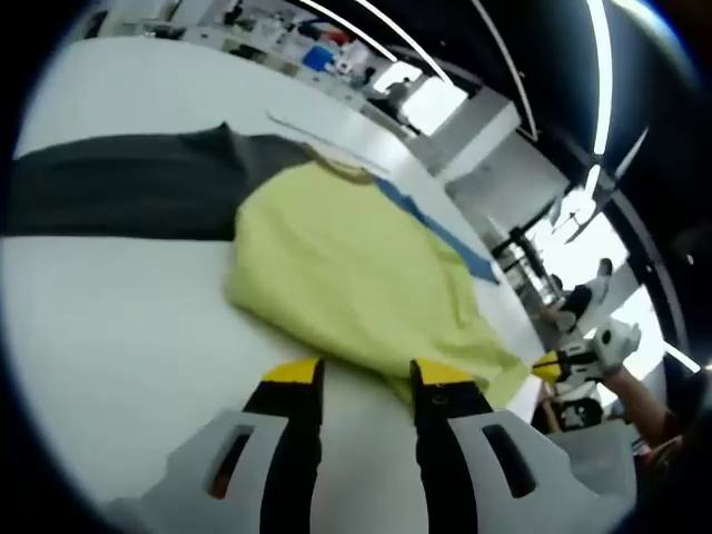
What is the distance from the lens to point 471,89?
366.2 cm

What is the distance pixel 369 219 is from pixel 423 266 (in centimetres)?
9.0

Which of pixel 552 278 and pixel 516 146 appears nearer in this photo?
pixel 552 278

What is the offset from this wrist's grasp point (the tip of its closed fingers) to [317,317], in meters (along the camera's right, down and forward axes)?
(-0.026, -0.016, 0.015)

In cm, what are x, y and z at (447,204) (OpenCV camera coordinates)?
(27.9, -19.5, 74.9)

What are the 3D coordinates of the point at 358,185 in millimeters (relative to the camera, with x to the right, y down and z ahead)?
(-9, -113, 337)

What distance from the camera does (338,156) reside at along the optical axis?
0.389m

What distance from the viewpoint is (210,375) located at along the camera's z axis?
0.085m

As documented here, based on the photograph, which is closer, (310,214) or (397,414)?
(397,414)

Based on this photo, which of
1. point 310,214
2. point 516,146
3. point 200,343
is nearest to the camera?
point 200,343

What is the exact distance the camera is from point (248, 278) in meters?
0.124

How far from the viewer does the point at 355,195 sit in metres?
0.309

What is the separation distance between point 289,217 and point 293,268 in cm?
5.6

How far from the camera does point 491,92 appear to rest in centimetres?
307.9

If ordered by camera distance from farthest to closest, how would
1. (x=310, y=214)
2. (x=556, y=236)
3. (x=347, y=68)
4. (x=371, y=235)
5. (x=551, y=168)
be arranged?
(x=347, y=68) > (x=551, y=168) > (x=556, y=236) > (x=371, y=235) > (x=310, y=214)

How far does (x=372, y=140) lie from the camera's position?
0.648 m

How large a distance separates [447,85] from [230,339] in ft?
19.913

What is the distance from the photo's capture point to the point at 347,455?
9.7 centimetres

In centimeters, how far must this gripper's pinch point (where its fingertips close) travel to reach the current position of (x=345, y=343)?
1.3

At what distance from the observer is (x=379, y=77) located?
4818 mm

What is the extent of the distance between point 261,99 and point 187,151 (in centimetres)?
31.5

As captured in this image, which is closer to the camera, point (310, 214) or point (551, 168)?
point (310, 214)

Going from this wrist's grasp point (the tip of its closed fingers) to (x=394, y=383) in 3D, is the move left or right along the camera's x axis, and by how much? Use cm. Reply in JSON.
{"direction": "right", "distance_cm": 2.3}

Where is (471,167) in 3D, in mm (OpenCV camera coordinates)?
(2033, -1811, 3954)

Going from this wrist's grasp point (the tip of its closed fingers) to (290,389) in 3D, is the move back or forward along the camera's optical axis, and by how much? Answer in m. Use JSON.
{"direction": "back", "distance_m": 0.044}

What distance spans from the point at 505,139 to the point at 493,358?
5246mm

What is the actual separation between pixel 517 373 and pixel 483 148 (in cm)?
453.0
